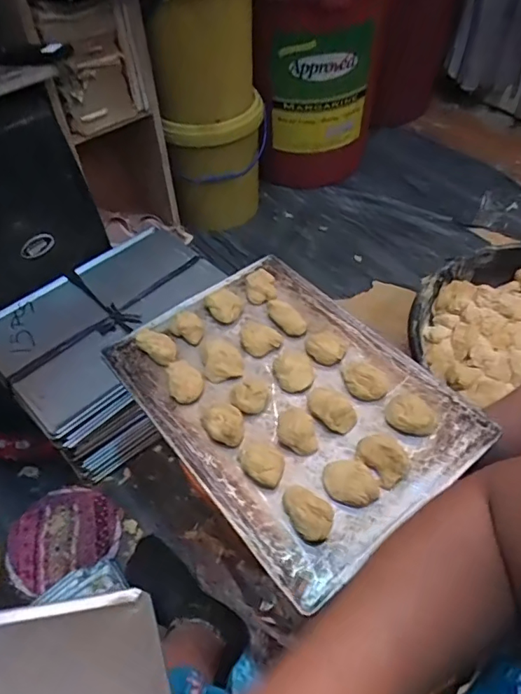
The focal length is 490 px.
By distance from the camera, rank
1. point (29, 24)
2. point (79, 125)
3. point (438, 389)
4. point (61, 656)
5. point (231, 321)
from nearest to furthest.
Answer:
1. point (61, 656)
2. point (438, 389)
3. point (231, 321)
4. point (29, 24)
5. point (79, 125)

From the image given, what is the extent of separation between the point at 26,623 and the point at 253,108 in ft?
4.016

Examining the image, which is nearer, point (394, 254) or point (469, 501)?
point (469, 501)

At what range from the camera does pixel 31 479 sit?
3.090 ft

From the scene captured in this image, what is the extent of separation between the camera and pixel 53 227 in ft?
3.311

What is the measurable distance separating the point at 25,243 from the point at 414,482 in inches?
33.75

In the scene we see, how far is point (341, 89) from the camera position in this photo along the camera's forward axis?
1.264 metres

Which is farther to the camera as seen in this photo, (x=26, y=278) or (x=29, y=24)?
(x=26, y=278)

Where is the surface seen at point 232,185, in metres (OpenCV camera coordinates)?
(-0.079, -0.449, 1.362)

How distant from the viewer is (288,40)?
1.169m

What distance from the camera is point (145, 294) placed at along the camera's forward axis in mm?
1006

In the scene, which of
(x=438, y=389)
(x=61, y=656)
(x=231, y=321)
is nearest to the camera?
(x=61, y=656)

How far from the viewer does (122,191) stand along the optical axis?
1.361 m

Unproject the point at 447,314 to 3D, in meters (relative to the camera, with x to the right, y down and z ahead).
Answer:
(0.381, -0.066, 1.001)

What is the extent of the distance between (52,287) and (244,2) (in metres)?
0.741

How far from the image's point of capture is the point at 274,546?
529mm

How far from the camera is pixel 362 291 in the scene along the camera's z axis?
1.258m

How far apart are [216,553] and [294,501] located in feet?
1.227

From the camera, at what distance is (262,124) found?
133.3 centimetres

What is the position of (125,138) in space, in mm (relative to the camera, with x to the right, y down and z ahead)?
(-329, -509, 1198)

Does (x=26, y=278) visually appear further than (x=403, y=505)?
Yes

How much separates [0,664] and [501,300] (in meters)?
0.993

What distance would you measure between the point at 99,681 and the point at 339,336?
1.632 feet
